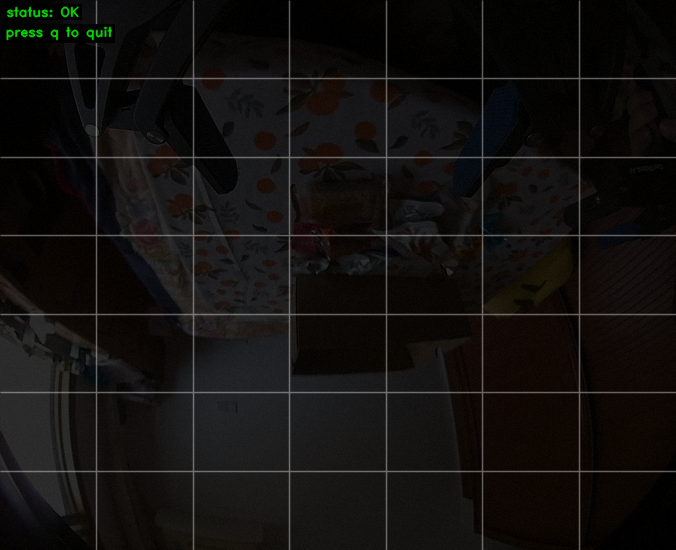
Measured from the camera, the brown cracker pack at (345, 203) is 0.270 m away.
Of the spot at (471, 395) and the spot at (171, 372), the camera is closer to the spot at (471, 395).
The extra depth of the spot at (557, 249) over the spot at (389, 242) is 0.225 m.
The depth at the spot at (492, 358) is 1.017 m.
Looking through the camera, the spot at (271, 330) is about 1.339 m away.
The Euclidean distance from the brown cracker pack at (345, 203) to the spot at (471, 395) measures 1.302 m.
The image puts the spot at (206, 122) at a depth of 0.075 m.
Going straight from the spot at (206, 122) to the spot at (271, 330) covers 1.365 m.
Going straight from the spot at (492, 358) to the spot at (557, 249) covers 0.659 m.
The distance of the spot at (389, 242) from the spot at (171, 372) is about 2.275 m.
